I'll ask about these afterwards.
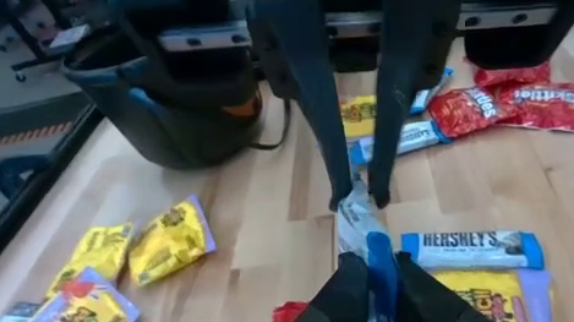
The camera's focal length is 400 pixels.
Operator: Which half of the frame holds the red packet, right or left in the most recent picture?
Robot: right
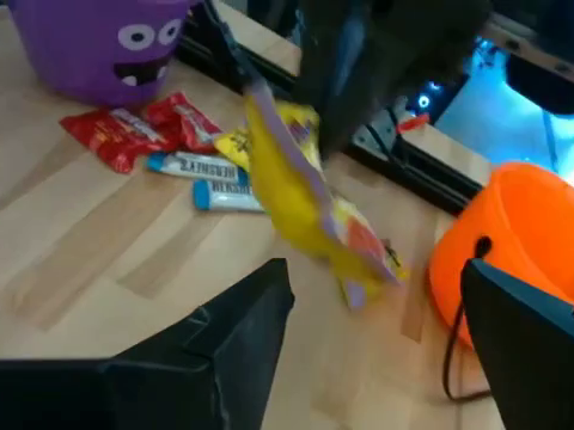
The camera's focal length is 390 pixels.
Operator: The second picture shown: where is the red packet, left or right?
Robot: left
